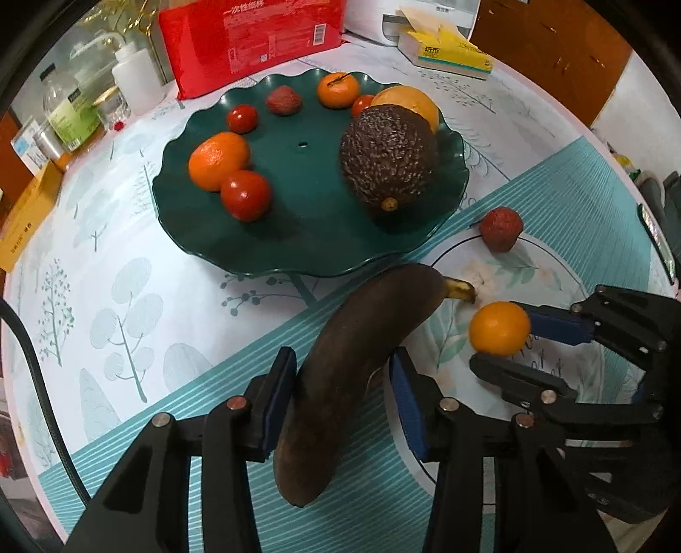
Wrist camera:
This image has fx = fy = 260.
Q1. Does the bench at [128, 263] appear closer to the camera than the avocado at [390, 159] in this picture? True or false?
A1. false

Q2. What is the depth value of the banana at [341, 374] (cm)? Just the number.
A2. 10.3

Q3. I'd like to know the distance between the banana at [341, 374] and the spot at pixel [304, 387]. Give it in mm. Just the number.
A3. 17

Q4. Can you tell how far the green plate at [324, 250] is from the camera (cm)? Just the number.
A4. 14.1

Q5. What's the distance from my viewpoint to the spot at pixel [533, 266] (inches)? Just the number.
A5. 6.3

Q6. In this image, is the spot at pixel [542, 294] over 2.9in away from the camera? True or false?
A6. true

